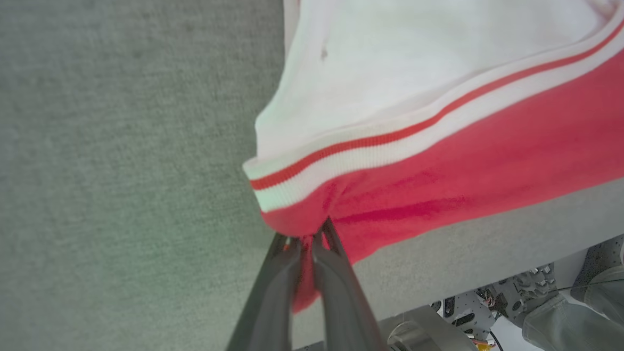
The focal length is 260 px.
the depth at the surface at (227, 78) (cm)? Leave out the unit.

9.3

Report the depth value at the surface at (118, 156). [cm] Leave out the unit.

9.5

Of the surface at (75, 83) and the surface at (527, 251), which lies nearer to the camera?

surface at (75, 83)

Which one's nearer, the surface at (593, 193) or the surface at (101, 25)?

surface at (101, 25)

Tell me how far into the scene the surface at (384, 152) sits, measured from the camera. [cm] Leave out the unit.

10.9

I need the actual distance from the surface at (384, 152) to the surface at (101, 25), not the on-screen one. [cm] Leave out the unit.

10.9

